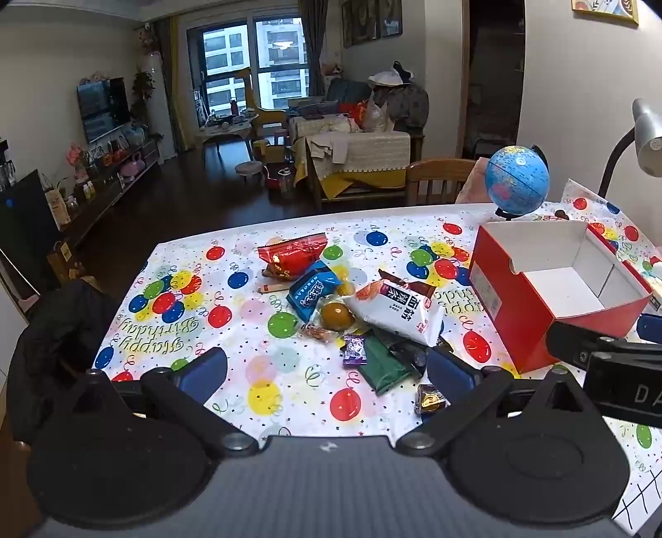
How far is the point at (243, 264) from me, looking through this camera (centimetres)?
~55.4 cm
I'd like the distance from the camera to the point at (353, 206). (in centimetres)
~221.7 cm
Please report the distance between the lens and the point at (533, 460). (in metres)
~0.044 m
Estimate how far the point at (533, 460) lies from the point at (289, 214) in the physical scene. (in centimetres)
~228.8 cm
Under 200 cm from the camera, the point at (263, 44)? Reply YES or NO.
NO
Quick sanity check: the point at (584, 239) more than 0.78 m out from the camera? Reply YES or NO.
NO
